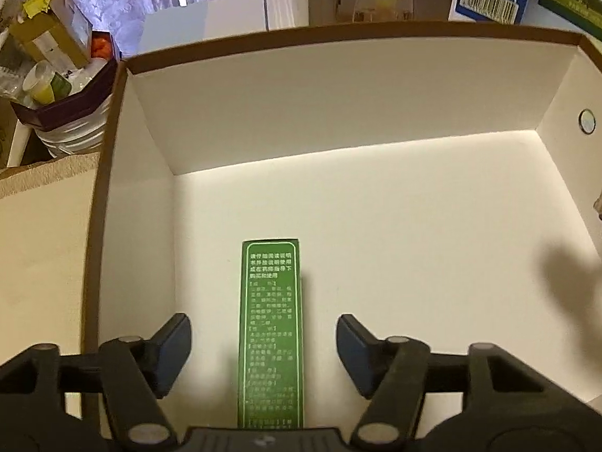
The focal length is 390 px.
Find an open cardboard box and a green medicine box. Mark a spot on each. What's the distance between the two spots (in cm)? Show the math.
Open cardboard box: at (328, 67), depth: about 23.1 cm
Green medicine box: at (271, 330), depth: about 18.4 cm
Gap across the image: about 15.4 cm
Depth gap = 23.1 - 18.4 = 4.7 cm
Total distance = sqrt(gap across the image^2 + depth gap^2) = sqrt(15.4^2 + 4.7^2) = 16.1 cm
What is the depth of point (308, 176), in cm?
29.6
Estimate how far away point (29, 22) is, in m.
0.65
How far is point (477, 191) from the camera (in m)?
0.28
